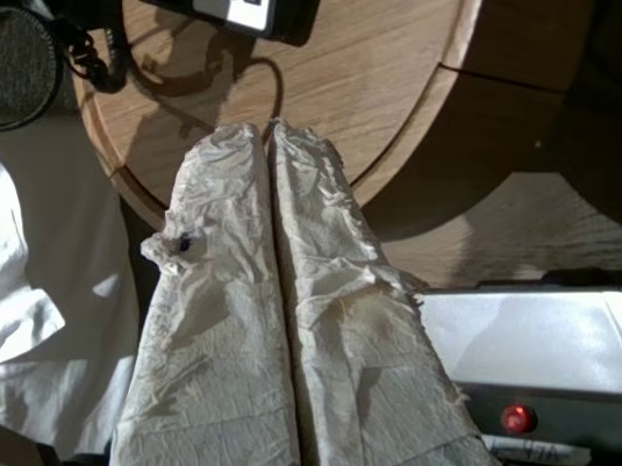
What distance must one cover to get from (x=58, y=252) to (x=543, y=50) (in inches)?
27.17

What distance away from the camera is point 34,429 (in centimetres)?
91.4

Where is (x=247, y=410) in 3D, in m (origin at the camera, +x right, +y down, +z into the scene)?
(-0.007, 0.018, 0.078)

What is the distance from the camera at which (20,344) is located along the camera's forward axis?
0.868 metres

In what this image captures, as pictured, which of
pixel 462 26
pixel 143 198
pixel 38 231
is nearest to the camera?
pixel 462 26

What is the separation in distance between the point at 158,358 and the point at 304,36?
0.444 meters

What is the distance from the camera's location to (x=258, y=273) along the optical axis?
93mm

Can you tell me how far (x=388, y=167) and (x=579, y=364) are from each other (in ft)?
1.297

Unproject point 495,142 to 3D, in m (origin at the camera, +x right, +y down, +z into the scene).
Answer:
(0.119, -0.061, 0.514)

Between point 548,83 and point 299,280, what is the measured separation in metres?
0.463

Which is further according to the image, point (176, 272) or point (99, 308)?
point (99, 308)

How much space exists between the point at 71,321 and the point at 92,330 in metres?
0.036

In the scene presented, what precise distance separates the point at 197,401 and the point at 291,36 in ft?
1.489

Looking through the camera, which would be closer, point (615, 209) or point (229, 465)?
point (229, 465)

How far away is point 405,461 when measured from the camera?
7.7 centimetres

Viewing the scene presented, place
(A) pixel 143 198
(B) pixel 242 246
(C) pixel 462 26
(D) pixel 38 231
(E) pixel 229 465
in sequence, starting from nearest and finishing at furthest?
(E) pixel 229 465 → (B) pixel 242 246 → (C) pixel 462 26 → (A) pixel 143 198 → (D) pixel 38 231

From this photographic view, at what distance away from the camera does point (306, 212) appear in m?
0.102

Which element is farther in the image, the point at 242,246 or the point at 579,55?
the point at 579,55

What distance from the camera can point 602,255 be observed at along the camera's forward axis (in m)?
0.970

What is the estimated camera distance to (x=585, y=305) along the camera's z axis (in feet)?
2.470

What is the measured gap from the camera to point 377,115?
0.471 meters

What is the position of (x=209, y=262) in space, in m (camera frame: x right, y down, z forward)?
(-0.013, 0.004, 0.094)

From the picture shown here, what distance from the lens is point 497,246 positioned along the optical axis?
3.468 feet
